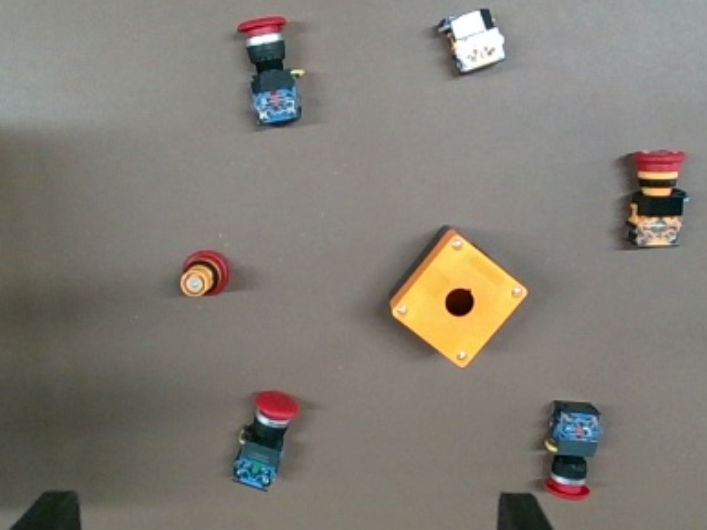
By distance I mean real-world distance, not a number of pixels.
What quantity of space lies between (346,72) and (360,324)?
8.10 inches

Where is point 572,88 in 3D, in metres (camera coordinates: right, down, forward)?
(0.173, -0.139, 0.561)

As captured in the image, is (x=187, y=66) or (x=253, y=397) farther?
(x=253, y=397)

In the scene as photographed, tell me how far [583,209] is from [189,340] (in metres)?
0.35

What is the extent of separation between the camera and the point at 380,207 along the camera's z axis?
0.58 meters

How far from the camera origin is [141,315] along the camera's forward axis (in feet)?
1.96

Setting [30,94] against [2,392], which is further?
[2,392]

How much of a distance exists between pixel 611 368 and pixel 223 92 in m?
0.40

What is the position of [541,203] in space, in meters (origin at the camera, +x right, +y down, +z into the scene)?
(0.153, -0.050, 0.578)

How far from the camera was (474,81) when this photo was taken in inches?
22.07

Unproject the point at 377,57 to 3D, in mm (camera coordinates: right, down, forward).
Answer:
(18, -163, 558)

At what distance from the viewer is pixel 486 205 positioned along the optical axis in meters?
0.58

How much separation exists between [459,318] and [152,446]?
29.6cm

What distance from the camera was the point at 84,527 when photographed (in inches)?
24.94

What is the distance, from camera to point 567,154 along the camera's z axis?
0.57m

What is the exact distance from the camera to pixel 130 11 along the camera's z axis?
1.813ft

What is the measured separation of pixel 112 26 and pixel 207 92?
0.292 feet

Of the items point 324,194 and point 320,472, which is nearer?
point 324,194

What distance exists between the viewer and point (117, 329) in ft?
1.97

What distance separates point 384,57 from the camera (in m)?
0.56

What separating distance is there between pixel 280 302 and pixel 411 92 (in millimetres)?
202
